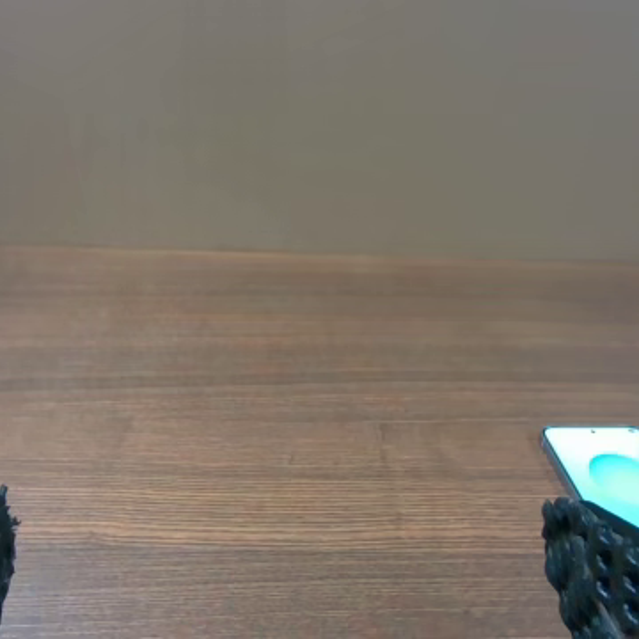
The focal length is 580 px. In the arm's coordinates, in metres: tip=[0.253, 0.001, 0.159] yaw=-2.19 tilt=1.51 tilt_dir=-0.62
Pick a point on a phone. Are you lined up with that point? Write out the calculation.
Phone: pixel (616, 471)
Spot straight below the gripper: below the image
Error right in the image ≈ 0.205 m
Error up in the image ≈ 0.191 m
Image right, in the arm's axes = (cos(yaw), sin(yaw)) = (cos(-2.19), sin(-2.19)) = (-0.580, -0.814)
Image up, in the arm's axes = (-sin(yaw), cos(yaw)) = (0.814, -0.580)
Move = error right × image right + error up × image up = 0.205 × (-0.580, -0.814) + 0.191 × (0.814, -0.580) = (0.037, -0.278) m
New position = tip + move = (0.253, 0.001) + (0.037, -0.278) = (0.290, -0.277) m
Length of the move = √(0.037² + (-0.278)²) = 0.280 m
Lined up (within 0.02 m)? 0.280 ≥ 0.02, so no
